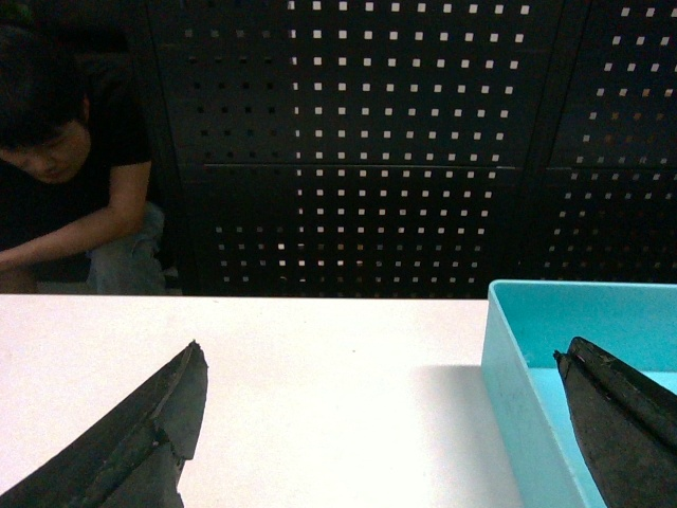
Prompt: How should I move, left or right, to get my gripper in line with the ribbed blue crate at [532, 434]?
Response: right

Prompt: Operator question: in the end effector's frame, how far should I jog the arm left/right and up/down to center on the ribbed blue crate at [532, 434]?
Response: right by 119 mm, then down by 180 mm

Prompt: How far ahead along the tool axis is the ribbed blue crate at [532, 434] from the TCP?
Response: approximately 116 mm

